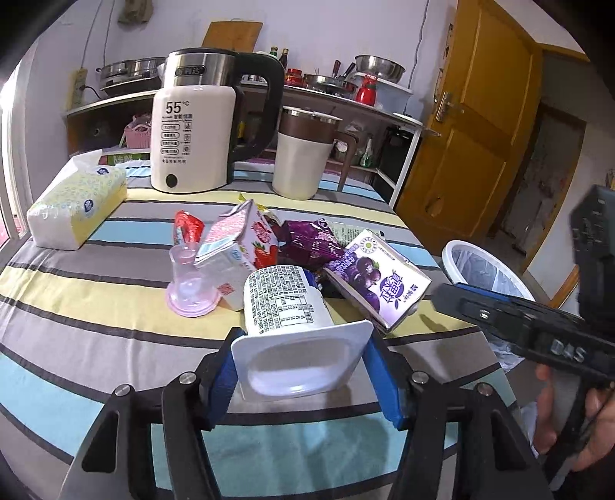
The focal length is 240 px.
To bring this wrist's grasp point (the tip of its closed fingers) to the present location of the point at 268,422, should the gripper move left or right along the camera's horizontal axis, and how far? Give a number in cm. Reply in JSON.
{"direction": "left", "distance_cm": 2.1}

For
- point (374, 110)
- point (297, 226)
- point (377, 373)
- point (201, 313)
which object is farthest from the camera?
point (374, 110)

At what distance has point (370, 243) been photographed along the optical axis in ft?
0.601

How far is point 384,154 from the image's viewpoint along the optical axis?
119.7cm

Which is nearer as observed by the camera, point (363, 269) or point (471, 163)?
point (363, 269)

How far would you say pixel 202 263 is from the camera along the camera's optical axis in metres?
0.138

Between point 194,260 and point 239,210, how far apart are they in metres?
0.055

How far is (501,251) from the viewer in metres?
2.075

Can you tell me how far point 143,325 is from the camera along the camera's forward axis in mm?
138

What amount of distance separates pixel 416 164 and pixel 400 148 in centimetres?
13.9

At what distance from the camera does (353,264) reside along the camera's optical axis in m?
0.180

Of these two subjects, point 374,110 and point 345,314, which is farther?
point 374,110

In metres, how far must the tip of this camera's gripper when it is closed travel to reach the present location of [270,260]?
0.070

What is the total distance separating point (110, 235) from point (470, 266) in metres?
0.600

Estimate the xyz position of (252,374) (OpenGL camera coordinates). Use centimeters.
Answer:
(-2.6, -5.2, -10.6)

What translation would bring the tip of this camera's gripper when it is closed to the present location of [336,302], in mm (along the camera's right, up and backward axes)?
(27, 6, -71)

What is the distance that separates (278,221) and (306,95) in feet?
2.739

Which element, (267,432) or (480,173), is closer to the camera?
(267,432)

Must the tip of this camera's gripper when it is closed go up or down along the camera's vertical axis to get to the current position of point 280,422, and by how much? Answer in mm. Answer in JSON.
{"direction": "down", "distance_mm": 53}

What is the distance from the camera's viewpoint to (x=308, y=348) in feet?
0.341

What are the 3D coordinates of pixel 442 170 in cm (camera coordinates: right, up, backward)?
(75.9, 54.3, -106.6)

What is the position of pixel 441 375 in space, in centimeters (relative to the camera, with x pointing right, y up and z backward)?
(11.3, -8.8, -15.7)

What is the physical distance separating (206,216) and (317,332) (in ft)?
0.748

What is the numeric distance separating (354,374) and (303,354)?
0.065 m

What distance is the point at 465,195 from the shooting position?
1.154 metres

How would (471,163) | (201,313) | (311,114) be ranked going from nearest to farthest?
1. (201,313)
2. (311,114)
3. (471,163)

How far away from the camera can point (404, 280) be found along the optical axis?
0.163 meters
